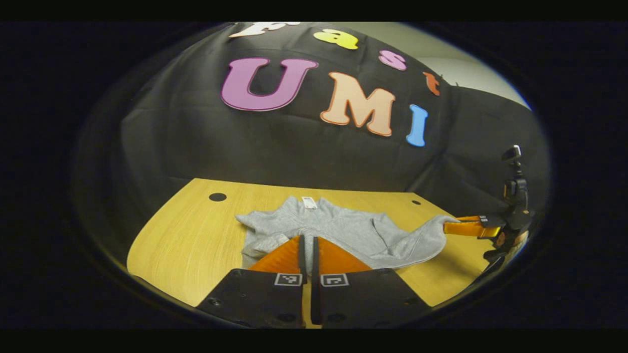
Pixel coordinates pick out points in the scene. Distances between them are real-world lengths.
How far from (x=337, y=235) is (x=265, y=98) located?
55.2cm

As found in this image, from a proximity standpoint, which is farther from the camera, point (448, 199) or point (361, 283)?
point (448, 199)

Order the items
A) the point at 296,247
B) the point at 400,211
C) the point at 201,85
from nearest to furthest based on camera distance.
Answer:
the point at 296,247, the point at 201,85, the point at 400,211

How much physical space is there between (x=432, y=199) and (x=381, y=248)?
0.67 m

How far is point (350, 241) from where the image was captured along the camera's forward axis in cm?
37.4

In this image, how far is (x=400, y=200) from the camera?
71.9cm

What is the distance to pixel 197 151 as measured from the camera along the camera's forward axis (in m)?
0.50

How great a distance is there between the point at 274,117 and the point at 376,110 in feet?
1.43

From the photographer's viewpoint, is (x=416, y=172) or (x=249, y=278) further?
(x=416, y=172)

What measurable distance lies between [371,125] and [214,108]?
63.9cm

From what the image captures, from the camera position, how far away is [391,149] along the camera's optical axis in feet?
2.23

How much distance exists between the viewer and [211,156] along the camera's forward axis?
1.751ft

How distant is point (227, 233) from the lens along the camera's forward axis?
31.4cm

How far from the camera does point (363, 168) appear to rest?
2.272 feet

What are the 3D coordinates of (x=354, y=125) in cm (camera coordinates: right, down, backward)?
(16.8, -24.2, -62.3)

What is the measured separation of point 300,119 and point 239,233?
47.6 centimetres

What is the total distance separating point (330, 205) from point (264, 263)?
1.484 ft

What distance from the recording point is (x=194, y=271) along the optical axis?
0.562 ft

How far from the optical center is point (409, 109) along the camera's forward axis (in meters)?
0.63

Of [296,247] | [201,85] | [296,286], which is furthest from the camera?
[201,85]

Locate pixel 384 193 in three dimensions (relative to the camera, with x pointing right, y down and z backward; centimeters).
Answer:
(36.7, 10.0, -76.7)

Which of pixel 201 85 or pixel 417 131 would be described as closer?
pixel 201 85

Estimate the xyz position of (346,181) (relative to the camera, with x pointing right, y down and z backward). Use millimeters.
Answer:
(144, 24, -704)
